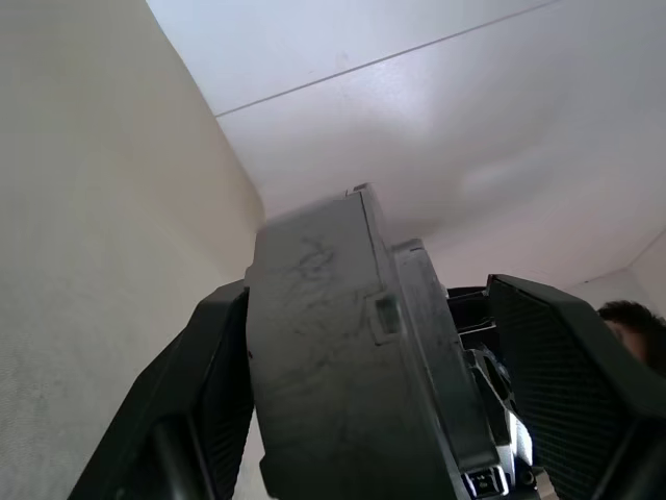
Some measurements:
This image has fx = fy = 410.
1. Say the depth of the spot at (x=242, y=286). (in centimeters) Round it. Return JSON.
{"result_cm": 9}
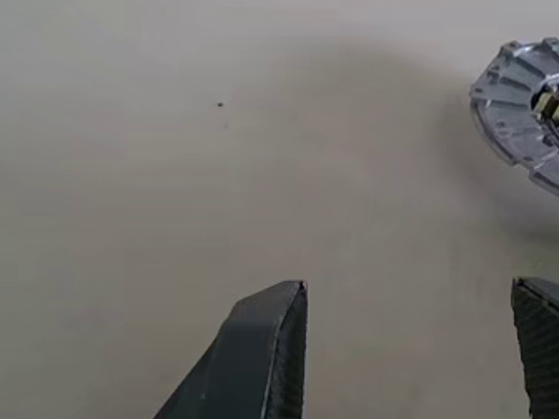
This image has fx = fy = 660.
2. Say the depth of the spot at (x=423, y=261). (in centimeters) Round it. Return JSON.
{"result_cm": 18}
